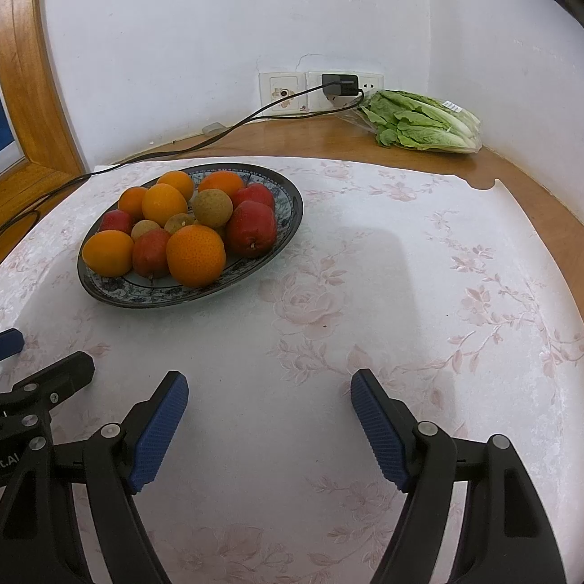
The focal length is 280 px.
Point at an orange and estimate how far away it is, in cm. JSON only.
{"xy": [196, 250], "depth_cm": 13.8}
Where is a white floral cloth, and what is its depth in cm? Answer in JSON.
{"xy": [426, 280], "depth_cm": 15.5}
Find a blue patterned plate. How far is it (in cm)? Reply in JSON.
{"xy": [131, 290], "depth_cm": 16.1}
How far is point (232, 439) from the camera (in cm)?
11.0
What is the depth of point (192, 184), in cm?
21.1
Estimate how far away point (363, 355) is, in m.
0.131
